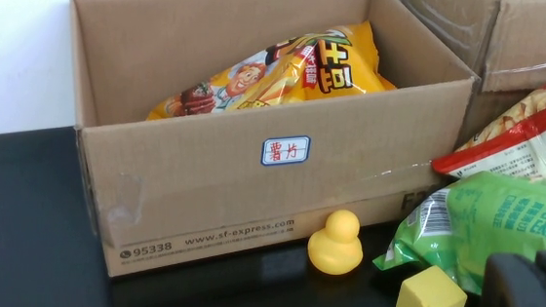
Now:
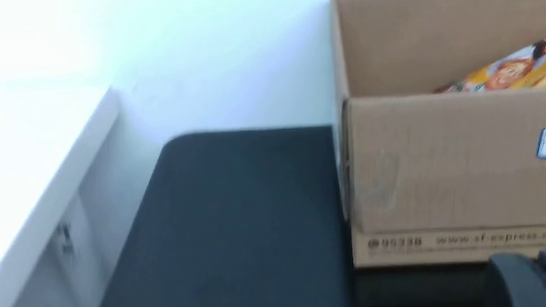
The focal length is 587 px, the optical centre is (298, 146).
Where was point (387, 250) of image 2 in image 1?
[140, 258]
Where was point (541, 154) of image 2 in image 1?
[265, 162]
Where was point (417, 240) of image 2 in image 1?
[167, 244]
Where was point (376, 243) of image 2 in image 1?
[128, 253]
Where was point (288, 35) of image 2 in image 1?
[25, 38]
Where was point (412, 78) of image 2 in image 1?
[163, 79]
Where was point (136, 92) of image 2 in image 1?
out of view
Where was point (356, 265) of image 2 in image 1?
[111, 275]
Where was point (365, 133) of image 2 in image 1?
[102, 158]
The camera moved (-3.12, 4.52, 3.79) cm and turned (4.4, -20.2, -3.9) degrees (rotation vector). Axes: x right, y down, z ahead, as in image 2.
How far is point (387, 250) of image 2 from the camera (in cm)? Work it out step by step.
In image 1: (140, 258)
Lens distortion: small
Without the rotation = (140, 258) rotated by (-4.4, 20.2, 3.9) degrees = (341, 297)
Parallax in y = 297 - 250 = 47 px
Pixels from centre = 297 - 146 = 151 px
Depth = (focal length * move down - pixels from centre * move ahead) / parallax = (587 * 4.52 - 151 * 3.79) / 47 = (2653.24 - 572.29) / 47 = 2080.95 / 47 = 44.3 cm
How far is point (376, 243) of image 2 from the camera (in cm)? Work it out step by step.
In image 1: (128, 253)
Lens distortion: small
Without the rotation = (128, 253) rotated by (-4.4, 20.2, 3.9) degrees = (330, 291)
Parallax in y = 291 - 243 = 48 px
Pixels from centre = 291 - 146 = 145 px
Depth = (focal length * move down - pixels from centre * move ahead) / parallax = (587 * 4.52 - 145 * 3.79) / 48 = (2653.24 - 549.55) / 48 = 2103.69 / 48 = 43.8 cm
